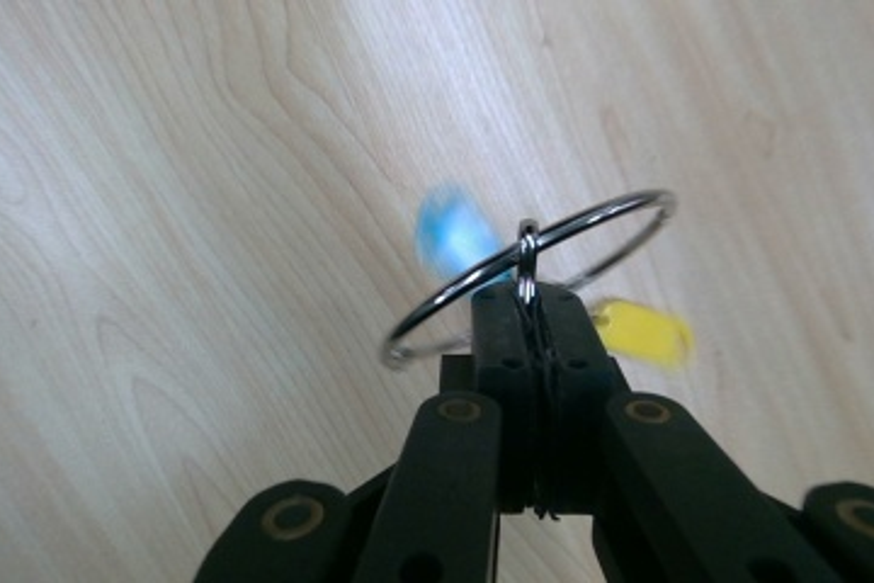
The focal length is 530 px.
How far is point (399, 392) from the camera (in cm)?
22.3
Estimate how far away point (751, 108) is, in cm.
22.3
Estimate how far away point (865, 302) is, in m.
0.237
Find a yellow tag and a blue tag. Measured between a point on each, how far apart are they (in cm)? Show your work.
Yellow tag: at (642, 331), depth ≈ 22.9 cm
Blue tag: at (455, 236), depth ≈ 21.8 cm
Gap across the image ≈ 9.0 cm
Depth gap = 22.9 − 21.8 = 1.1 cm
Total distance = √(gap across the image² + depth gap²) = √(9.0² + 1.1²) = 9.1 cm
